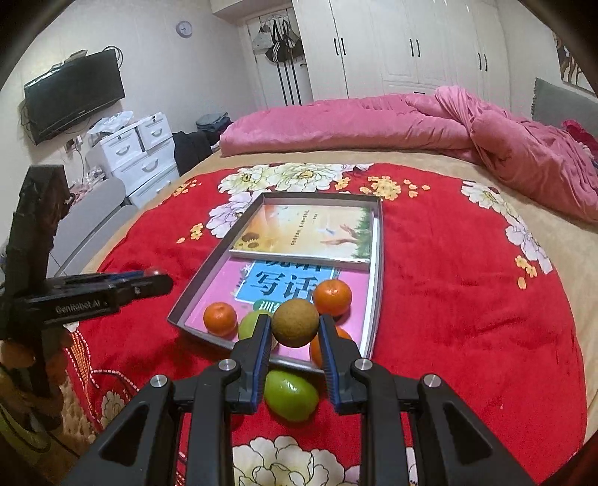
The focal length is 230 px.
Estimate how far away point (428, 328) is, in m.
0.208
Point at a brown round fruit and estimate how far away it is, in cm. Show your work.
Position in the image: (295, 321)
Opposite edges: (295, 298), (295, 347)
Apparent span = 347 - 298 = 49 px
Actual span: about 2.6 cm
Depth = focal length * actual span / apparent span = 230 * 2.6 / 49 = 12.2 cm
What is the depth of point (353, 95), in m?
1.982
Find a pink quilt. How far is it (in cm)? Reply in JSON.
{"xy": [385, 123], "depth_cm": 59.6}
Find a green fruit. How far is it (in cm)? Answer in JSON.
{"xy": [289, 395], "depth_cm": 16.7}
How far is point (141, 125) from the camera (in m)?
1.038
